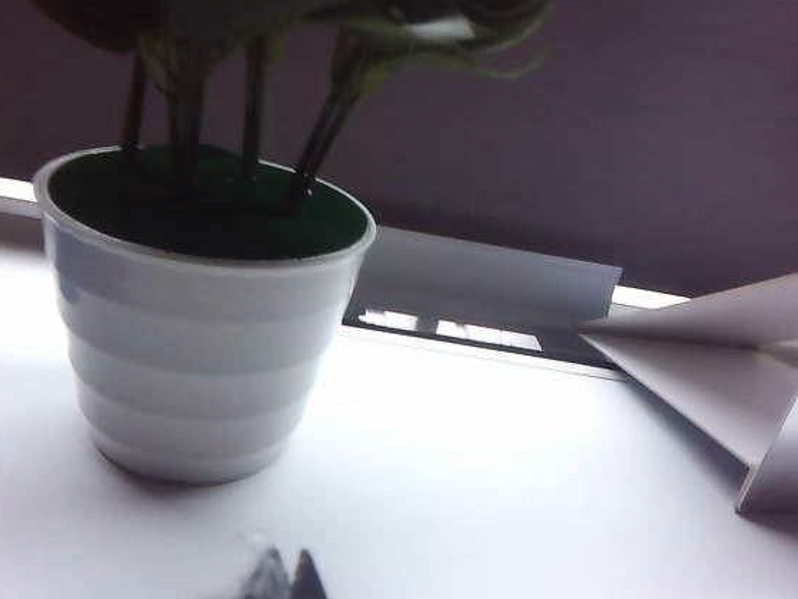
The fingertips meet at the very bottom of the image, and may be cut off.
Centering the tool tip on the plant pot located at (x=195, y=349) calls for a sideways translation of 59 millimeters left.
The forward distance from the fingertips along the gripper's pointing direction to the plant pot is 175 millimeters.
